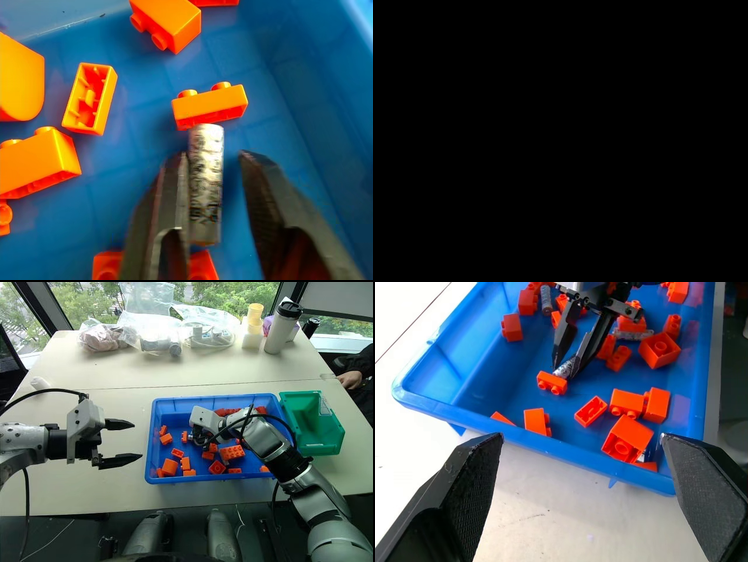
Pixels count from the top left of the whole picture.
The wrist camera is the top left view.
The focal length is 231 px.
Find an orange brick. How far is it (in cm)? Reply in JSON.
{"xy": [210, 105], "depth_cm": 9.6}
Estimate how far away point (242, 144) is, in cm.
10.3
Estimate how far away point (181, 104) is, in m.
0.096
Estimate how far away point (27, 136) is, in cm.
10.6
